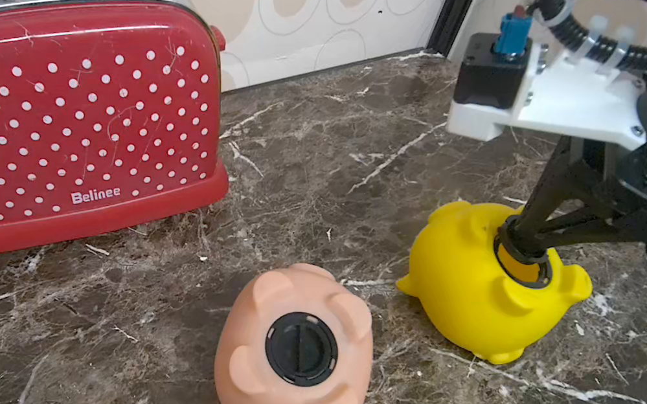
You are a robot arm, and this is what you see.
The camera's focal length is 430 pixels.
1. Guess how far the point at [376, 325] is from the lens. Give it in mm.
405 mm
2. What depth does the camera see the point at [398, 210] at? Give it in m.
0.522 m
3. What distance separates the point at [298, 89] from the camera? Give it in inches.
26.1 in
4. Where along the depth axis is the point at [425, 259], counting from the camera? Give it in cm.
38.6 cm
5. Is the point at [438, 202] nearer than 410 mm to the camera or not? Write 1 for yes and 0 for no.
0
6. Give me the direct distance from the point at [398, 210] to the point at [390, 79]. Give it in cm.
27.8 cm
